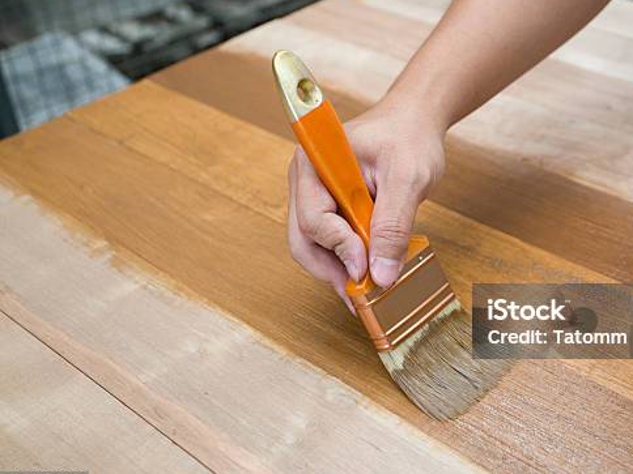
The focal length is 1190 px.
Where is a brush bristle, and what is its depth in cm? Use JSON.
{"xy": [442, 366], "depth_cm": 60.5}
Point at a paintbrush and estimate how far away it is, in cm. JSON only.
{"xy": [421, 284], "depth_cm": 60.4}
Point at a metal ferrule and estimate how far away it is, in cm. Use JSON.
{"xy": [406, 302], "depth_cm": 59.7}
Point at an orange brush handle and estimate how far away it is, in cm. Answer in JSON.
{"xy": [336, 166], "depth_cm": 58.1}
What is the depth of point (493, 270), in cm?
66.9
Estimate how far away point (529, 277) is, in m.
0.660
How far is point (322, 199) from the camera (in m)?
0.590
